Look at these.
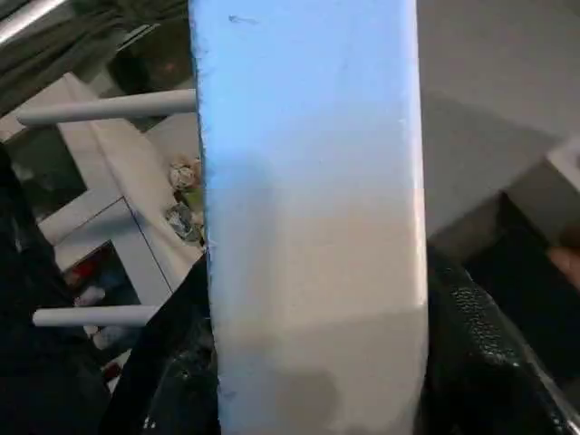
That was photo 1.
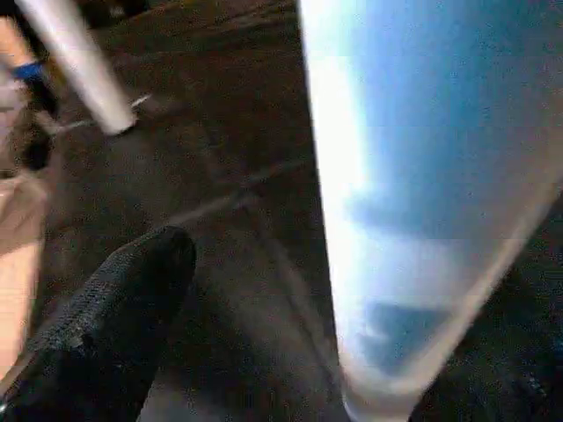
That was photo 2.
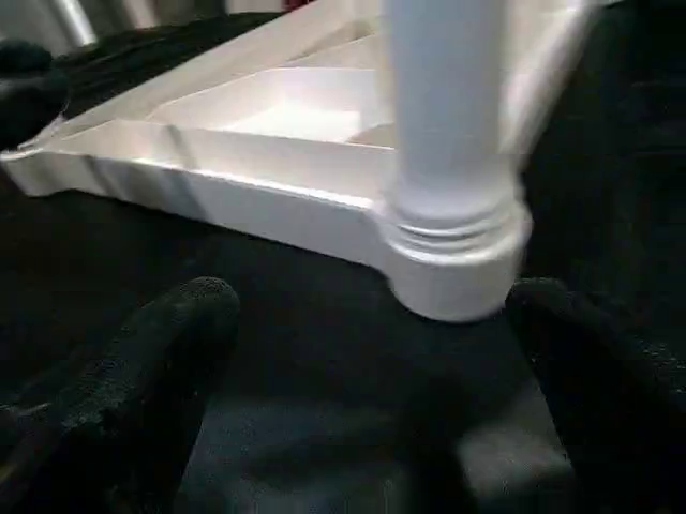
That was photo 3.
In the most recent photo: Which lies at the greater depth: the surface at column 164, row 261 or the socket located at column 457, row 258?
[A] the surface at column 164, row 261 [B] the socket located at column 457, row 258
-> A
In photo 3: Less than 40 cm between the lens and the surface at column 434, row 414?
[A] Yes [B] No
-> A
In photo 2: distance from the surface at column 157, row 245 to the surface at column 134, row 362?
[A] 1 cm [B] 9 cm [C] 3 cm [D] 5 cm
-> C
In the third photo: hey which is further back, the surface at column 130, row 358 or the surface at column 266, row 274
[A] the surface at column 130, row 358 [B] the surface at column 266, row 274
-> B
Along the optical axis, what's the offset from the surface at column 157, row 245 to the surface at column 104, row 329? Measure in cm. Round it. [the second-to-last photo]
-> -2 cm
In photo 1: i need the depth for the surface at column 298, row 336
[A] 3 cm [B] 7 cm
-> B
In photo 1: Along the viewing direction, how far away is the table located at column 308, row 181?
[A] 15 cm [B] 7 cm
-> B
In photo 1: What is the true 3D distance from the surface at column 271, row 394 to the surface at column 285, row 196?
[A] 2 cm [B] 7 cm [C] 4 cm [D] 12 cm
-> C
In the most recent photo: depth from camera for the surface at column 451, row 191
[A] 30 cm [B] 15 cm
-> B
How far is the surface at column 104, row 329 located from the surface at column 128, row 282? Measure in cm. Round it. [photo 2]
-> 1 cm
